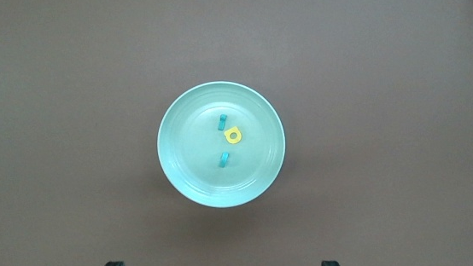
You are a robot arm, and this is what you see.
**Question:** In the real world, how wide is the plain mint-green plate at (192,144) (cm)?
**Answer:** 19.7

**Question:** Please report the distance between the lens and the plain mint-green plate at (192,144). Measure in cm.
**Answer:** 53.2

